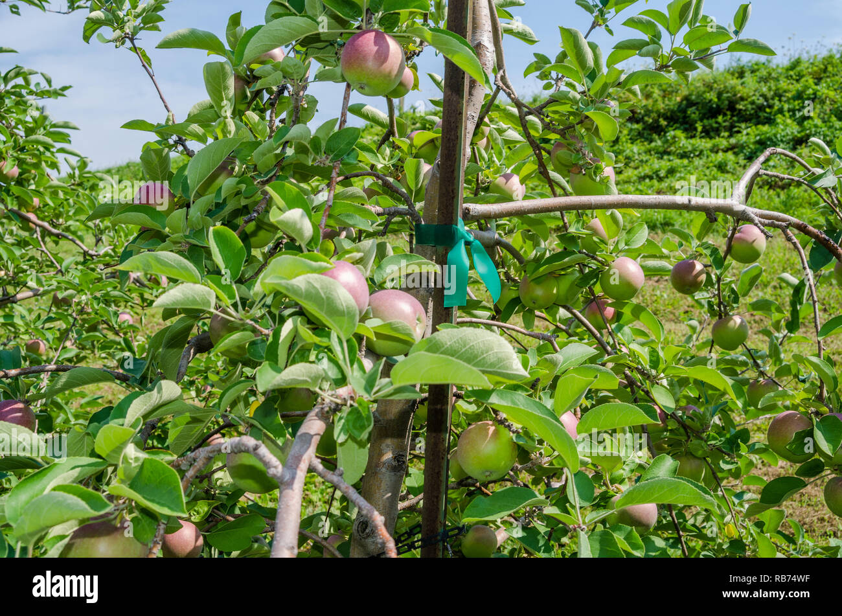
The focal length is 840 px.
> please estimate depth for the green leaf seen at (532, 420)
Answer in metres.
0.71
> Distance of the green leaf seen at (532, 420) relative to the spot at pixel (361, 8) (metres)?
0.43
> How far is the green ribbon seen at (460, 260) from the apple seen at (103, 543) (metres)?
0.43
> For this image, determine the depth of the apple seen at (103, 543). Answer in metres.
0.65
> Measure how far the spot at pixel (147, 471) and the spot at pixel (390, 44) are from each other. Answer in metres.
0.45
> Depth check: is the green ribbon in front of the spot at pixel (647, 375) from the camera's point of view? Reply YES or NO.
YES.
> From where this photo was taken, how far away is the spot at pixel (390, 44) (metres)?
0.81
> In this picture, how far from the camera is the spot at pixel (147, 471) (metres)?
0.63
